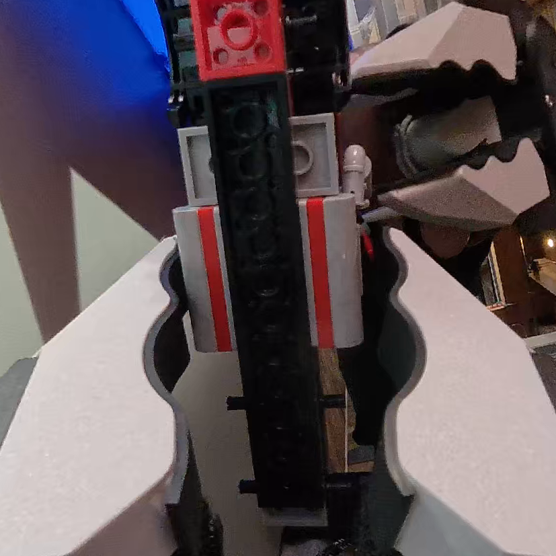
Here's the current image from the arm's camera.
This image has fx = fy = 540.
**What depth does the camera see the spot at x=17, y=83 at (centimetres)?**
It's about 15.9 centimetres away.

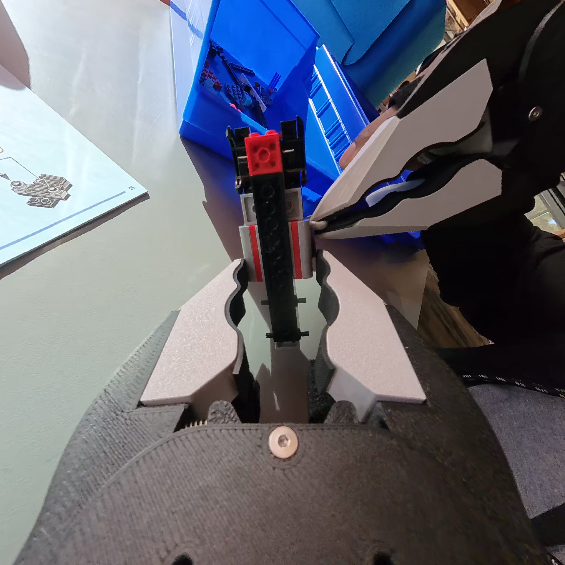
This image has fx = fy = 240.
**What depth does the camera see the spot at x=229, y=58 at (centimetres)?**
It's about 36.4 centimetres away.

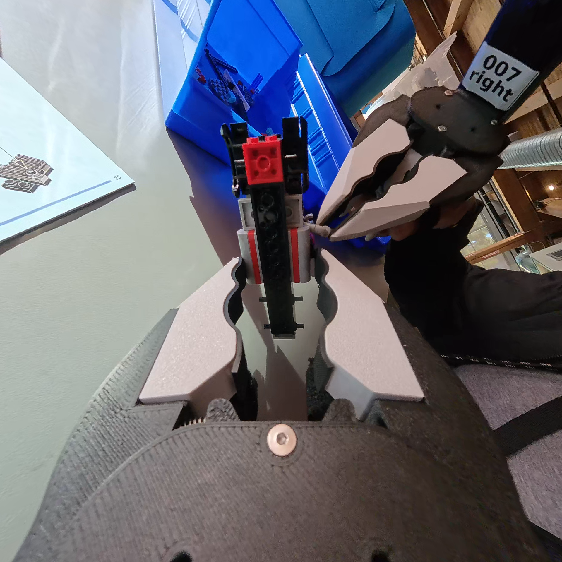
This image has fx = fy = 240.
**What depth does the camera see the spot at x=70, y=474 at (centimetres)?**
It's about 4.9 centimetres away.

